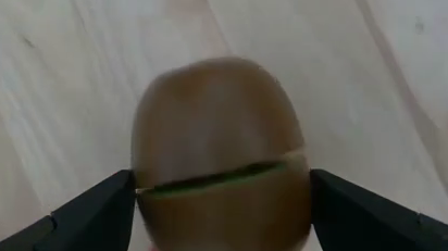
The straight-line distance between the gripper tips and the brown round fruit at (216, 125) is 0.03 m.
